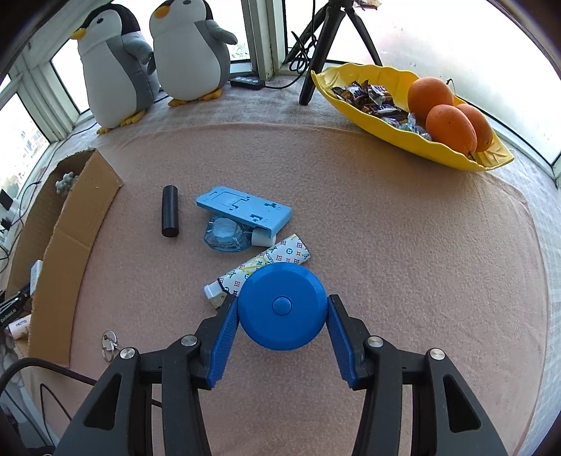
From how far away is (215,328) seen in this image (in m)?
0.085

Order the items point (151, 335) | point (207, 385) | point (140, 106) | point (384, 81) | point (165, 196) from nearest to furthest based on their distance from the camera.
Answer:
point (207, 385) → point (151, 335) → point (165, 196) → point (384, 81) → point (140, 106)

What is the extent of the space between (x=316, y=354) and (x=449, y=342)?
117 mm

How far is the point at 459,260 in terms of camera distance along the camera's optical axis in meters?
0.155

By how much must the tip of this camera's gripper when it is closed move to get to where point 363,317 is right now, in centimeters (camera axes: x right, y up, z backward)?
(5.9, -1.7, -1.6)

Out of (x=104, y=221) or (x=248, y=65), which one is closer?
(x=104, y=221)

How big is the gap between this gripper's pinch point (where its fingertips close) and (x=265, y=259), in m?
0.040

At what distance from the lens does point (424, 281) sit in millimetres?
151

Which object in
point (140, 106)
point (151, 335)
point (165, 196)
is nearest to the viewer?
point (151, 335)

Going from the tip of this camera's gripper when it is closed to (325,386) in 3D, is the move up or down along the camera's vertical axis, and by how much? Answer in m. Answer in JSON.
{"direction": "down", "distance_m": 0.063}

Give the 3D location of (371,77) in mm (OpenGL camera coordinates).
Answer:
(137, 253, -237)

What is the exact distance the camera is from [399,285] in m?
0.152

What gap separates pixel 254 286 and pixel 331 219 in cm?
9.8

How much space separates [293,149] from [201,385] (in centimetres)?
22.1

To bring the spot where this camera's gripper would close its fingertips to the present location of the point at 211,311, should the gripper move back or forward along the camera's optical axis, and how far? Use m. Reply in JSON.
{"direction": "forward", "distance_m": 0.025}

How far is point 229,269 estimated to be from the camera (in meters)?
0.167

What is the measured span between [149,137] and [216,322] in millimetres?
314

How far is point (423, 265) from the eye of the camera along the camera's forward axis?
0.515ft

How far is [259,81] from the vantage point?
0.287 metres

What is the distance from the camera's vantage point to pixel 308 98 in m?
0.251

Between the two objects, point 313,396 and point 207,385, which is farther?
point 313,396

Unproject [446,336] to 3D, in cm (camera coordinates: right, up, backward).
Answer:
(13.8, -7.7, -13.0)

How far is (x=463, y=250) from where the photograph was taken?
6.23 inches

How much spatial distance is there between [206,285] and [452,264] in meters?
0.213

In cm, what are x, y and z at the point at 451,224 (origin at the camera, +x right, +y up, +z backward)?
(17.3, 2.0, -17.0)

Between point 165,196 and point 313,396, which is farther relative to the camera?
point 165,196

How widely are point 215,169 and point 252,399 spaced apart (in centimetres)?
21.4
